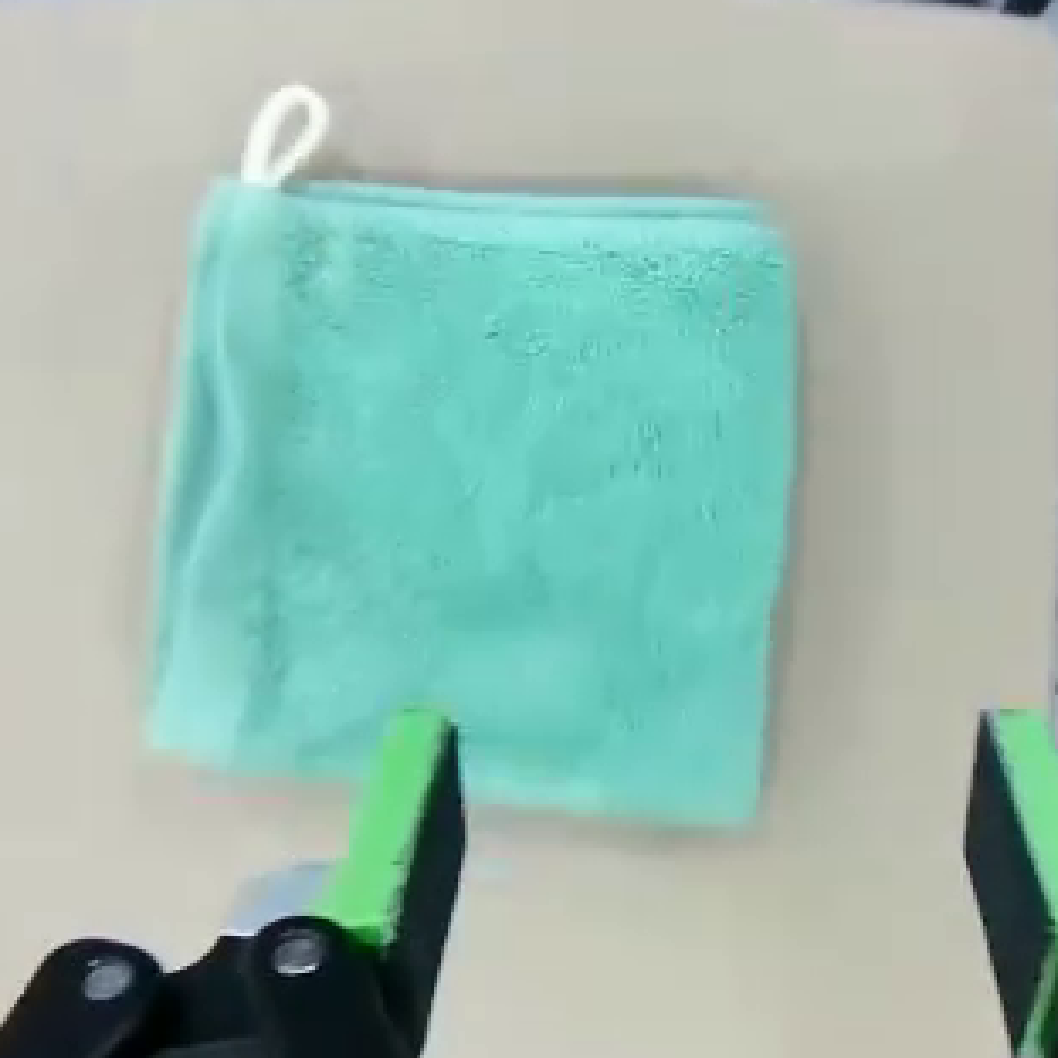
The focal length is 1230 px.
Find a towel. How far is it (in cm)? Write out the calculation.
Pixel: (479, 493)
Edge pixels: (175, 418), (791, 493)
Apparent span = √((791 - 175)² + (493 - 418)²) = 621 px
Real span ≈ 17.4 cm
Distance = focal length · real span / apparent span = 1230 · 17.4 / 621 = 34.5 cm
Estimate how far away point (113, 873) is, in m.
0.34
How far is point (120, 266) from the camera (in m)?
0.35
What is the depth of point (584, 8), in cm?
35.6
